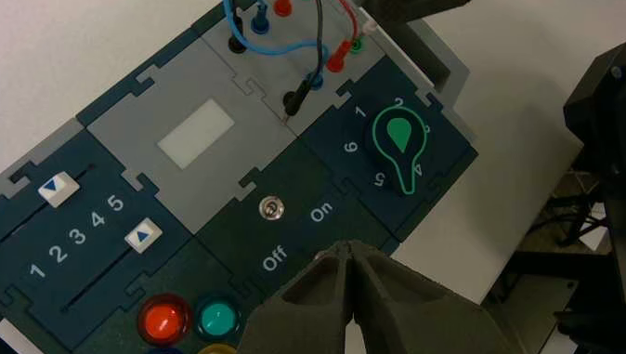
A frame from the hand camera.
[INFO] distance camera to point [484, 200]: 16 inches
[INFO] sensor-to-point [215, 282] distance: 11 inches
[INFO] depth reading for point [471, 277]: 16 inches
[INFO] depth of point [517, 196]: 17 inches
[INFO] point [134, 58] depth estimate: 14 inches
